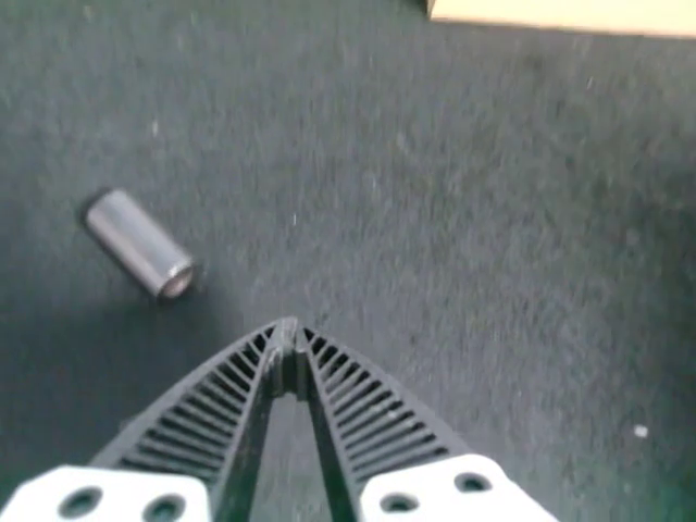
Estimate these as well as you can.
distance camera to the table located at (489, 218): 17.2 centimetres
3D dist the table located at (489, 218) to the spot at pixel (84, 313): 13.5 centimetres
the spot at pixel (188, 451) distance from lens: 8.3 centimetres
camera range to the spot at pixel (494, 404): 15.3 centimetres
direct distance the spot at pixel (647, 116)–the spot at pixel (462, 206): 8.7 centimetres
farther-by the spot at pixel (647, 116) vs the spot at pixel (688, 447): 3.7 centimetres
distance from camera to the spot at pixel (263, 250): 16.1 centimetres
